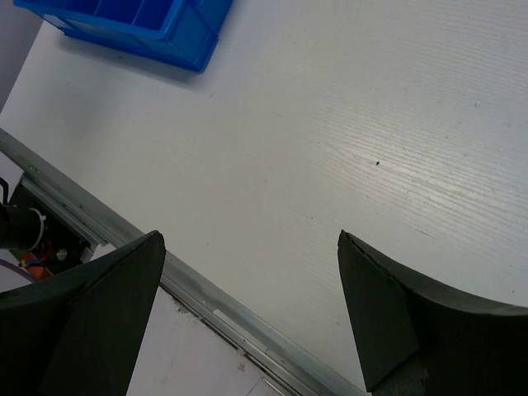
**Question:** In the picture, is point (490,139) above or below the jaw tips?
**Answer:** above

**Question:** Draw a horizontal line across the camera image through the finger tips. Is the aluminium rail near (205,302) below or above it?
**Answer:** below

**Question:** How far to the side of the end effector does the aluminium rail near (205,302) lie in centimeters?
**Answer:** left: 6.2

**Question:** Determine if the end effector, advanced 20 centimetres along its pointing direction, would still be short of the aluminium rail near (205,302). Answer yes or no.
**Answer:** no

